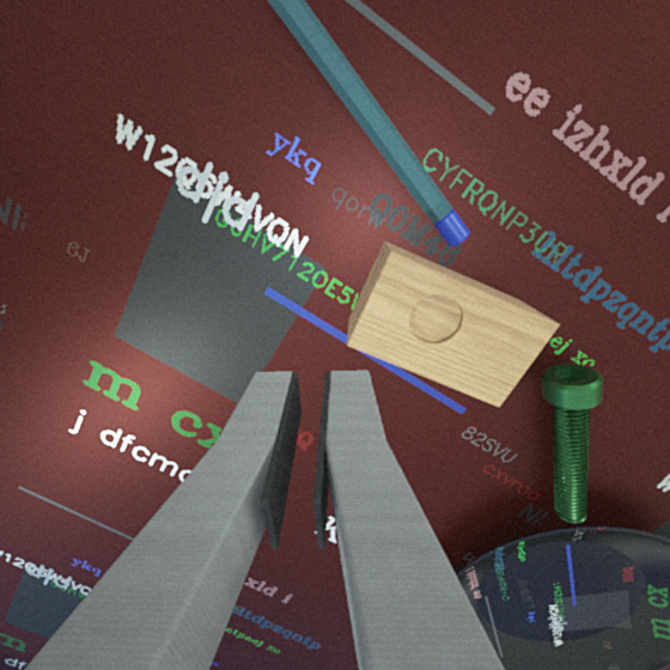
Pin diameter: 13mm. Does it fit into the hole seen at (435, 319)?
Yes.

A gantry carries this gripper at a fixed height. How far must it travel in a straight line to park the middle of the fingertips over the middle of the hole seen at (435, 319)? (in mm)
43

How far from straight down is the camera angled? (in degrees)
22

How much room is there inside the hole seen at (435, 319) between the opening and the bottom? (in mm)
3

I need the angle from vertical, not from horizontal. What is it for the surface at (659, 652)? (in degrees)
56

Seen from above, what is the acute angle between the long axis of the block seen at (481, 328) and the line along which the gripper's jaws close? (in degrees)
24

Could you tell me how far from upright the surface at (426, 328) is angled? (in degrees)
90

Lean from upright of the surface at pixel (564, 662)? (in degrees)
67

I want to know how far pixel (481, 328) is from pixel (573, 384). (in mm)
64

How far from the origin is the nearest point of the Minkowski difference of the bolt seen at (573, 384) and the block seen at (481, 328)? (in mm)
28

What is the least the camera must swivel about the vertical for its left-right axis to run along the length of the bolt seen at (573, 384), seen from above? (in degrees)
76

